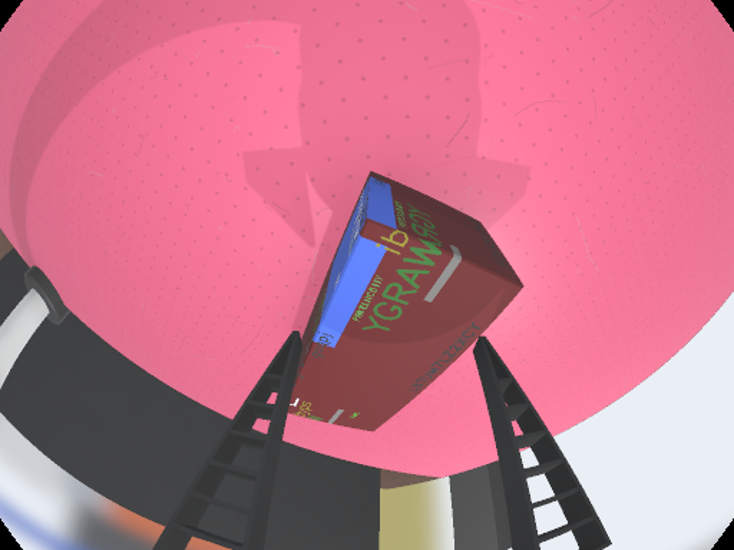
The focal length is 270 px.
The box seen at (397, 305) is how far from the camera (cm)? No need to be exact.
approximately 9 cm
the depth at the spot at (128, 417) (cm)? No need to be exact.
approximately 32 cm
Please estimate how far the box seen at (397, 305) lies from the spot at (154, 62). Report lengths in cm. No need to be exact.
approximately 17 cm
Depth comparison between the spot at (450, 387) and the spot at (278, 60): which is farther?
the spot at (450, 387)
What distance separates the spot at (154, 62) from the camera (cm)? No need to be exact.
approximately 8 cm
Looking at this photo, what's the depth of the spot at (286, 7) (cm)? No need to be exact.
approximately 7 cm
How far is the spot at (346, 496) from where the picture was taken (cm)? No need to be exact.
approximately 51 cm
